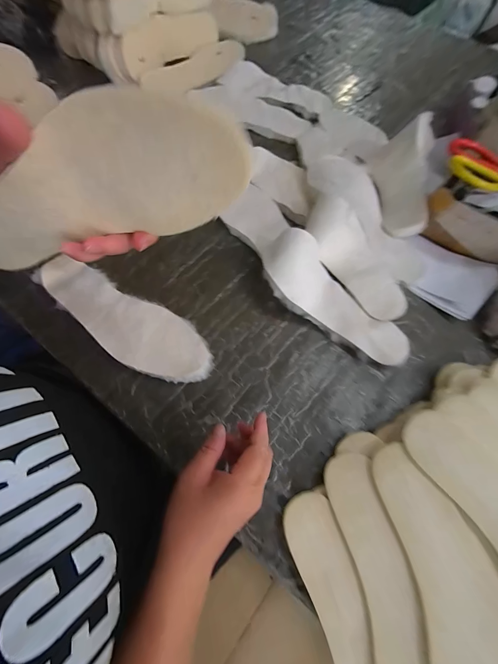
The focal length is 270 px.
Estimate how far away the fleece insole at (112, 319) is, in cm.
37.9
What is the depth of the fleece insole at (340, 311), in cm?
39.2
